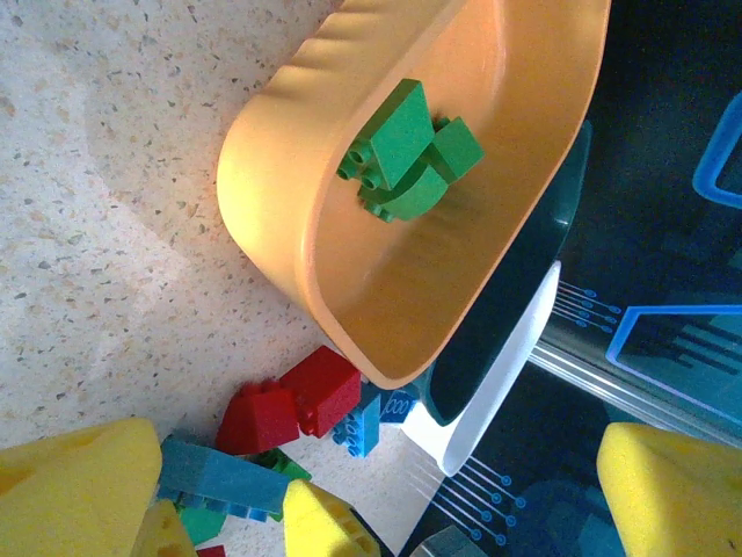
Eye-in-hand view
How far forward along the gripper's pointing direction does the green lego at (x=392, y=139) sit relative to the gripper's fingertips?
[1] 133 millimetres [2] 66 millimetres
1
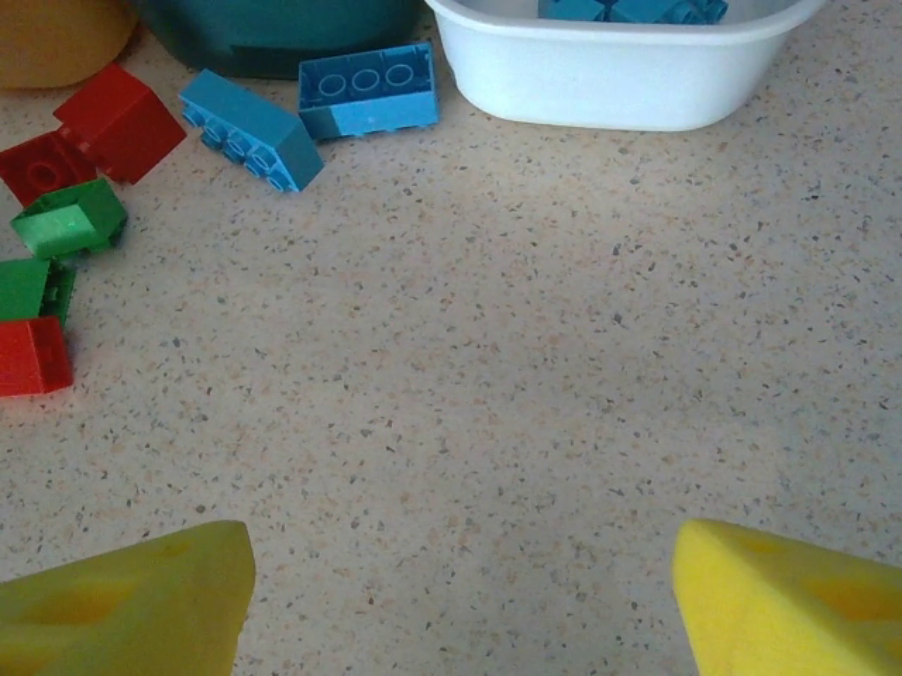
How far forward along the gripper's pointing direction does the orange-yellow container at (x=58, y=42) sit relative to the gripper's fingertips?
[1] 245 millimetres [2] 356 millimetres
1
